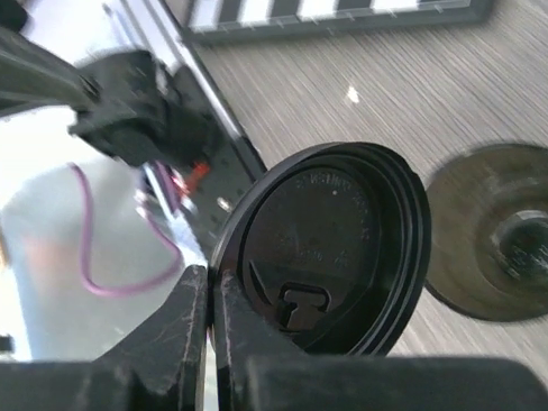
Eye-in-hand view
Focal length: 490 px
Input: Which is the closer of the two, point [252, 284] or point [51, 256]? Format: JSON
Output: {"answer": "point [252, 284]"}
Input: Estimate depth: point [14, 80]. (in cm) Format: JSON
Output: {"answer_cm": 16.4}
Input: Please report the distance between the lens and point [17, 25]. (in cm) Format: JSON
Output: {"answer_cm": 20.3}
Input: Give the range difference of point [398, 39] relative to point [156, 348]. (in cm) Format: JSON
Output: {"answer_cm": 31.6}
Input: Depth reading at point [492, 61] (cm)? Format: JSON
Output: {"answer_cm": 35.4}
